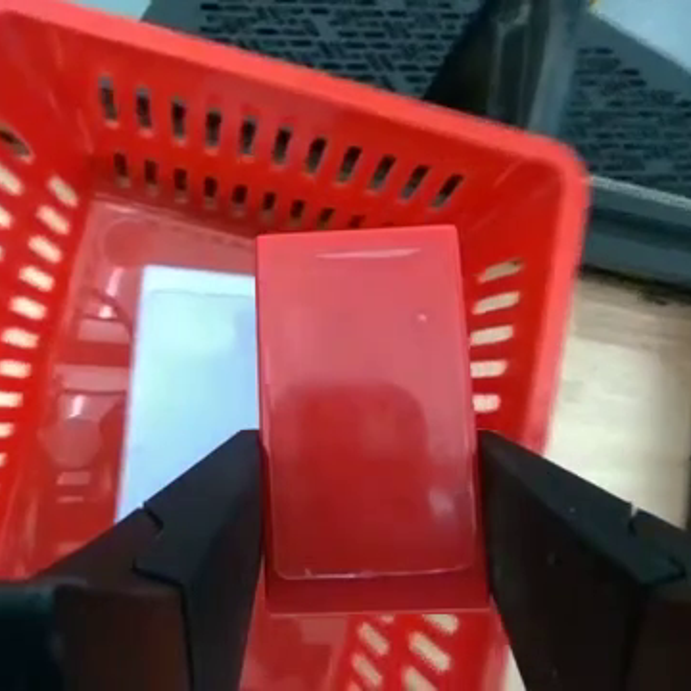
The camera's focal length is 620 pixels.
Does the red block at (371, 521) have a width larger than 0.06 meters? No.
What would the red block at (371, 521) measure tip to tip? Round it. Around 6 centimeters long.
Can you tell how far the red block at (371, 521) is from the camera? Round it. 9 centimeters or so.
